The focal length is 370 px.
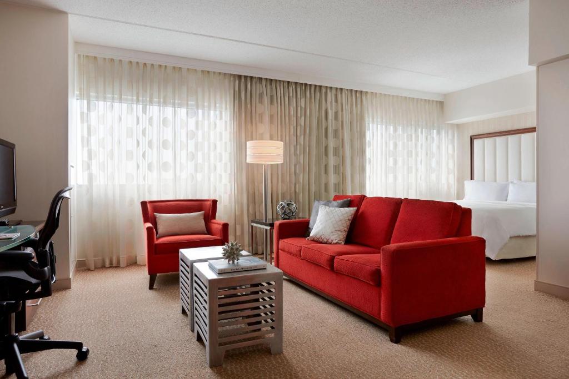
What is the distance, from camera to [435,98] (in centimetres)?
691

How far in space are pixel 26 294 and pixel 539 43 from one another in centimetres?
443

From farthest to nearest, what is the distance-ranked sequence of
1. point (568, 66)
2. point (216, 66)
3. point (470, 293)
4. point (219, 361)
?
point (216, 66) > point (568, 66) > point (470, 293) > point (219, 361)

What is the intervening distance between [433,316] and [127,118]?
404 centimetres

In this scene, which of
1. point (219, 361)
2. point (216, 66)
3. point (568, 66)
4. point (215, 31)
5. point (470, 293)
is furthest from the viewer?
point (216, 66)

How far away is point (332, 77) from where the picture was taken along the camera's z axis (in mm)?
5762

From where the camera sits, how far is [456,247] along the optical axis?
8.53 ft

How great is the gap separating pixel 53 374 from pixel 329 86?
16.7 ft

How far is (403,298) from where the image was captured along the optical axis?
241 centimetres

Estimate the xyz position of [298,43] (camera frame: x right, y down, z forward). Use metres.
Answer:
(0.17, -1.73, 4.36)

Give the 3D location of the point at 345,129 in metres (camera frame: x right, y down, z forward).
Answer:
(0.99, -0.98, 5.98)

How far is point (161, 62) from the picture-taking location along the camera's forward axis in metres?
4.69

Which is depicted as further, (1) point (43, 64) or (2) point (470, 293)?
(1) point (43, 64)

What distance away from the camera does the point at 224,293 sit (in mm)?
2148

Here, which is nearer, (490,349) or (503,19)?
(490,349)

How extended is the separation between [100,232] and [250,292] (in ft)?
9.91

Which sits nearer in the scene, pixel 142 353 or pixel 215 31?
pixel 142 353

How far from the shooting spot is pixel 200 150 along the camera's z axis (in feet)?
16.3

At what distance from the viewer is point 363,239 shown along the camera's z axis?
353cm

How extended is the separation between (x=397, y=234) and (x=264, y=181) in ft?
7.14

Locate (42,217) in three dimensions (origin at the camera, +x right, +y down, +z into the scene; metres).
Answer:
(-2.33, 0.27, 3.54)

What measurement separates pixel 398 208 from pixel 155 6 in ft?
9.61

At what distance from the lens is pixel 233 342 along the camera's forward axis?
2404 mm
